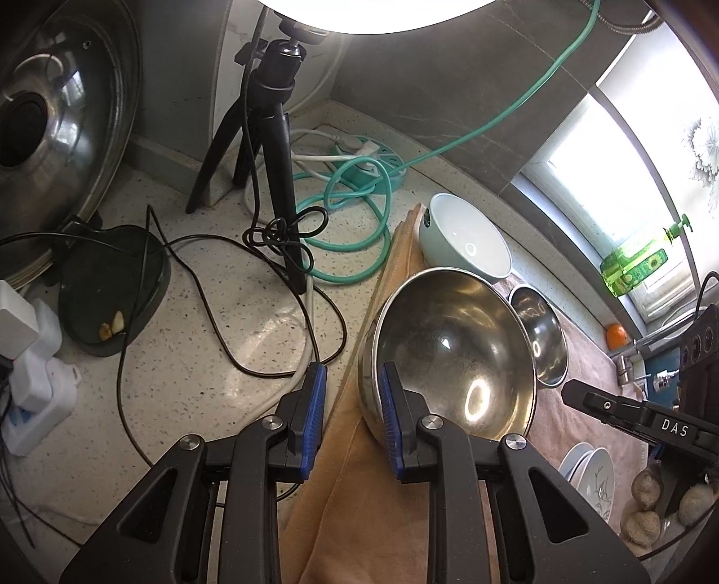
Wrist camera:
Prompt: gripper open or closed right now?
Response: The gripper is open.

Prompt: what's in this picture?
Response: A gripper reaches over a cluttered speckled counter with bowls on a tan cloth, a black tripod, loose cables and a green bottle by a window.

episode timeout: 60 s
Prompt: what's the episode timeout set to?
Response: 60 s

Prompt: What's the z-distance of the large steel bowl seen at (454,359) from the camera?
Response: 19.7 cm.

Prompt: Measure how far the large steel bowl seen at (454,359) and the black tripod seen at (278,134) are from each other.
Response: 20.4 cm.

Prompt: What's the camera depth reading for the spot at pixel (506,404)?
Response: 18.3 cm.

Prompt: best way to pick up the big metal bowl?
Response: Pinch it by the rim.

